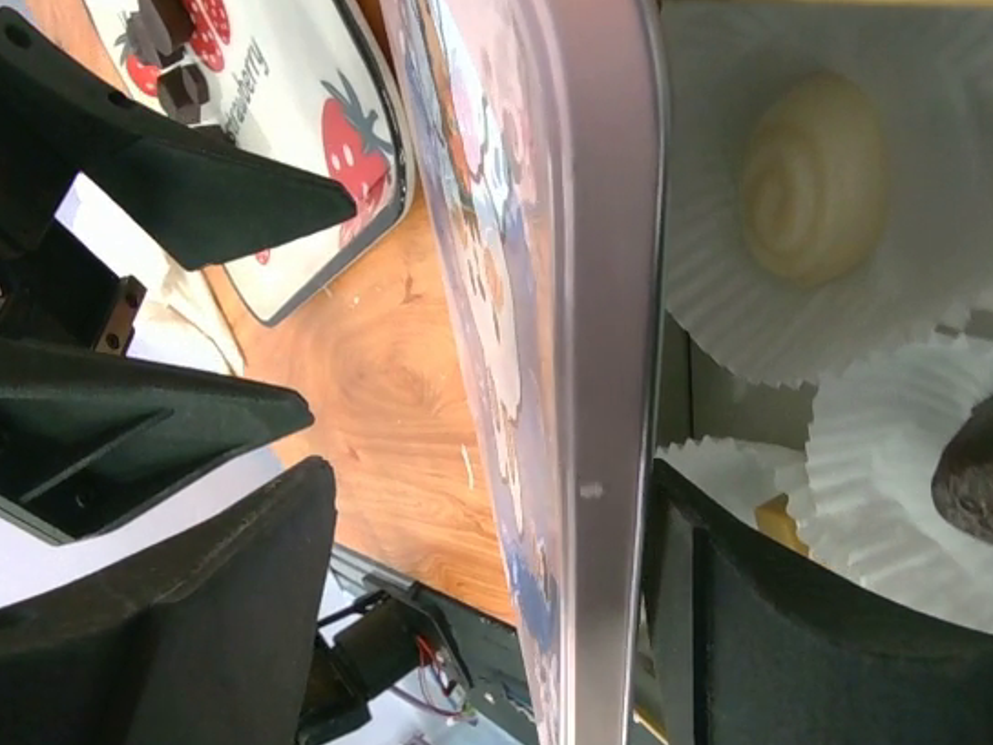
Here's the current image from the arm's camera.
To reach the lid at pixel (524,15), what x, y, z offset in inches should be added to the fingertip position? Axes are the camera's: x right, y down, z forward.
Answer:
(0.3, -2.2, -2.8)
